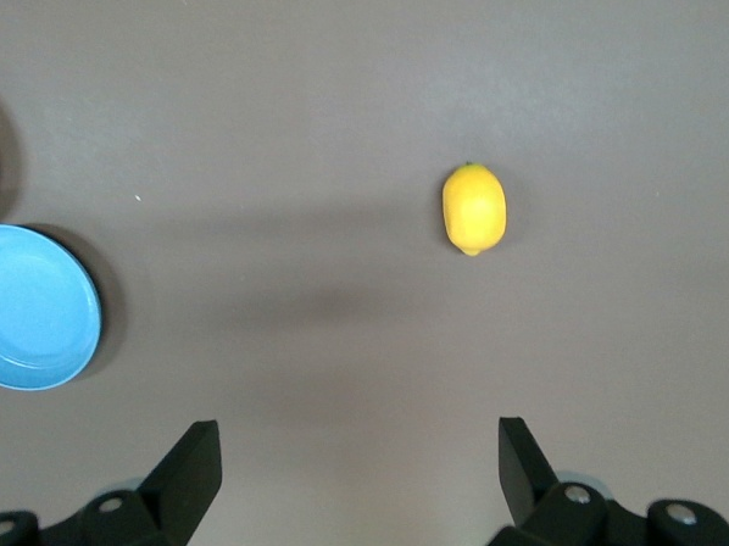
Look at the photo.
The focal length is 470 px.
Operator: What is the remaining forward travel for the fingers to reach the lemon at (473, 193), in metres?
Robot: That'd be 0.289 metres.
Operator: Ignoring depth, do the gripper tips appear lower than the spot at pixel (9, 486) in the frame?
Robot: No.
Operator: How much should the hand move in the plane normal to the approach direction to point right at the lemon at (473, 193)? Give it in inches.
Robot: Move the gripper 3.6 inches to the right and 3.4 inches up.
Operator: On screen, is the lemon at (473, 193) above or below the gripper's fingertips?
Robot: The lemon at (473, 193) appears above the gripper's fingertips in the photo.
